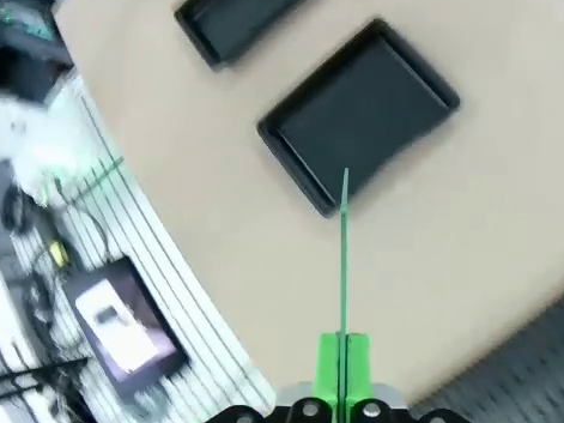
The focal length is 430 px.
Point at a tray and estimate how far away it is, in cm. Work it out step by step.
Position in the image: (374, 97)
Edges: (289, 173), (422, 57)
Size in pixels = √((422 − 289)² + (173 − 57)²) = 176 px
True size ≈ 19.0 cm
Distance = focal length × true size ÷ size in pixels = 430 × 19.0 ÷ 176 = 46.4 cm
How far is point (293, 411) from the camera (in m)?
0.102
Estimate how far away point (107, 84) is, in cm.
59.0
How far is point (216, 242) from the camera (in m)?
0.529
